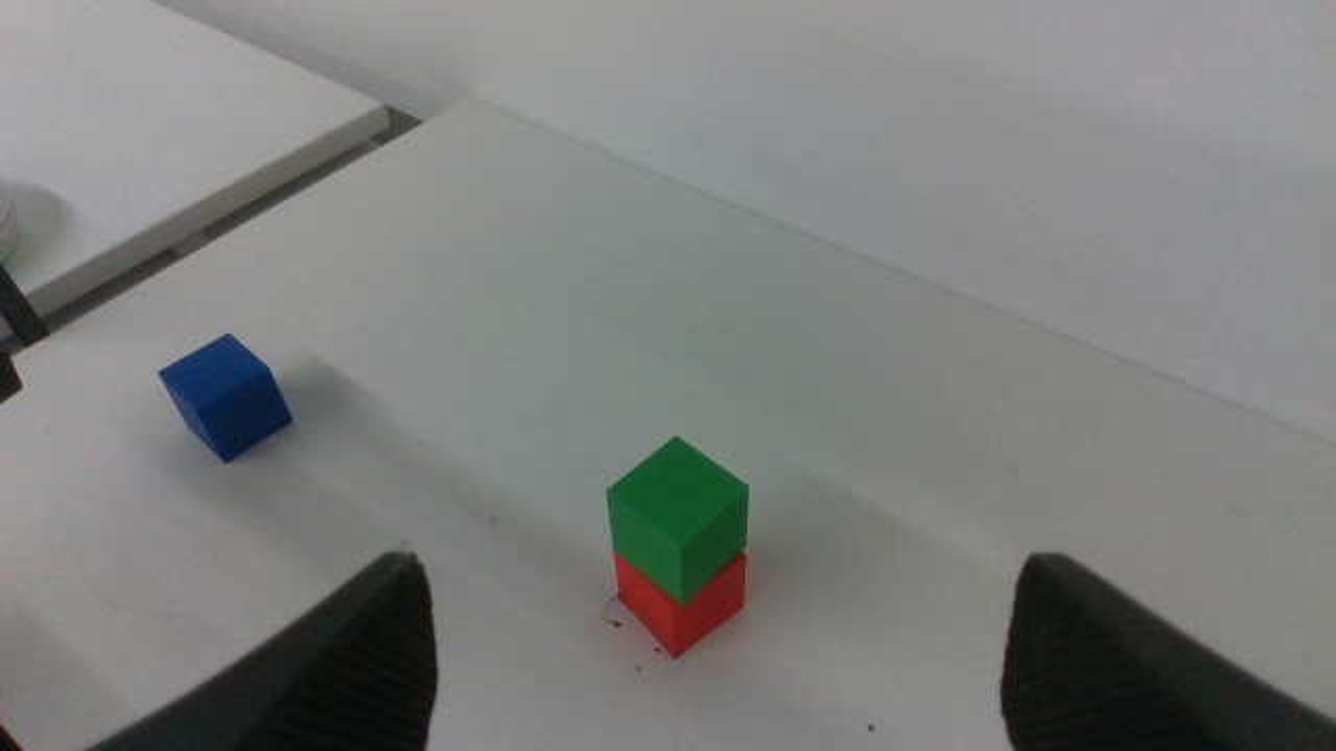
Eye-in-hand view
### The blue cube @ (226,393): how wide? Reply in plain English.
roughly 5.8 centimeters

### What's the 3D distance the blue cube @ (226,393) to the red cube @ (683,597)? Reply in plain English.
It comes to 31.0 centimeters.

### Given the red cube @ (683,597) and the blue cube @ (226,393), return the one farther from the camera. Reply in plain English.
Farther: the blue cube

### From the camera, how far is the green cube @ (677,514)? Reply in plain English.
44.0 centimeters, roughly.

